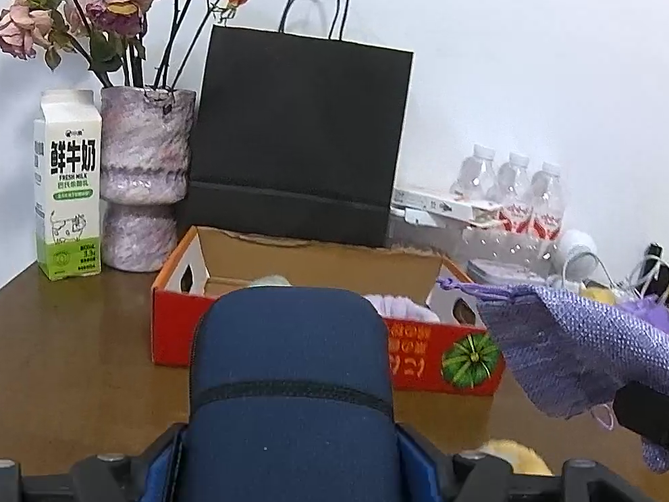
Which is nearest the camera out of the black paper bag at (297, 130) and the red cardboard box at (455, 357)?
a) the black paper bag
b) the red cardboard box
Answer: b
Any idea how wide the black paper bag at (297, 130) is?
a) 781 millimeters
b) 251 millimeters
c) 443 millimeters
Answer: b
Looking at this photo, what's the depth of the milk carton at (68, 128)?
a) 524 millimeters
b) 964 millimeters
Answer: a
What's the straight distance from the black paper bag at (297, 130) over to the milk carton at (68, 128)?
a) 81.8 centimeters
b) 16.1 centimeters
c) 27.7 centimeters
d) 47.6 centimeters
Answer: c
